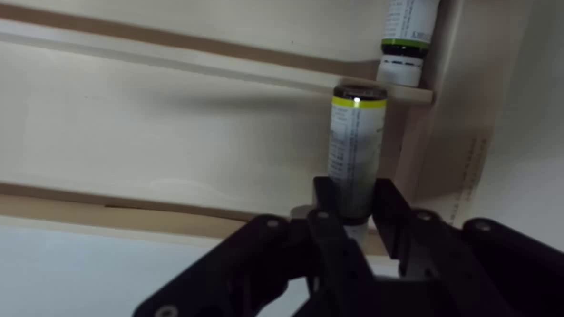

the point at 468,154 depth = 178 mm
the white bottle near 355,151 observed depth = 153 mm
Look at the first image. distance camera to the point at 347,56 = 185 mm
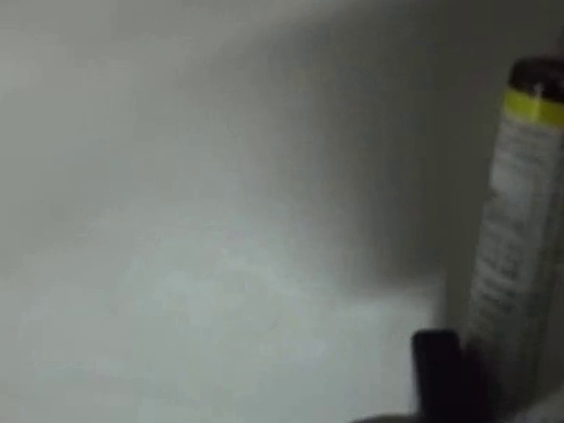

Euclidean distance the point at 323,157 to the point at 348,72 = 15 mm
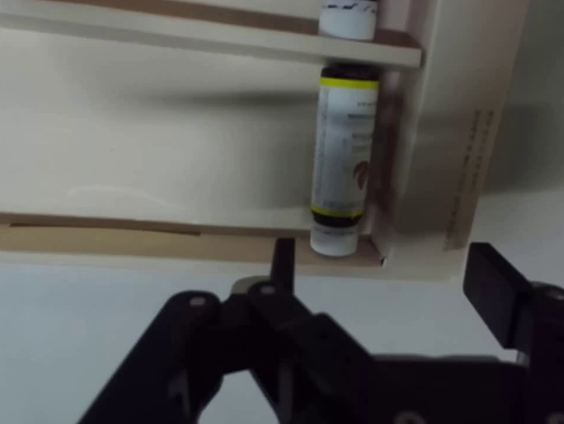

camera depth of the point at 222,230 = 202 mm
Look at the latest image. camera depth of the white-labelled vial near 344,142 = 164 mm
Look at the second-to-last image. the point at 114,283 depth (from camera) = 189 mm
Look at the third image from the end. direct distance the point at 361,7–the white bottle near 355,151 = 80 mm
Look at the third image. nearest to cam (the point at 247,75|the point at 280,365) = the point at 280,365
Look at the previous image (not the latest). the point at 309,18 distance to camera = 170 mm
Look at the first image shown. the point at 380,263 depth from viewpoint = 197 mm
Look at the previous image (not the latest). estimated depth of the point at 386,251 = 179 mm
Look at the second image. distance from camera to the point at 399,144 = 173 mm
